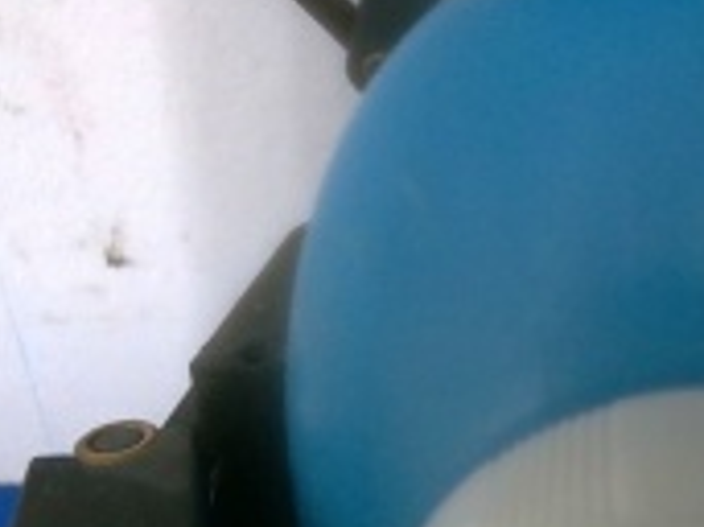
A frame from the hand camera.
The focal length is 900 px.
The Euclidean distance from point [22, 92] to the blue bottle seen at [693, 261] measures 0.256 m.
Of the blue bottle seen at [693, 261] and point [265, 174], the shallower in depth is the blue bottle seen at [693, 261].
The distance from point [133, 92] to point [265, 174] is 0.044 m.
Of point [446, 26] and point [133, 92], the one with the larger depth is point [133, 92].
